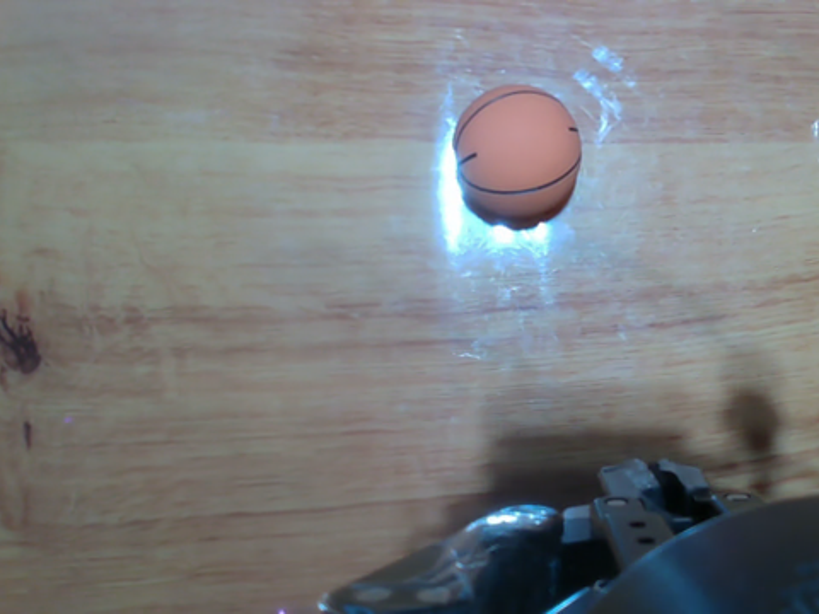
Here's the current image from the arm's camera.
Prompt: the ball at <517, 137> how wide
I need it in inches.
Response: 2.2

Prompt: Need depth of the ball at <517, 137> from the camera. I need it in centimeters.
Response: 33.4

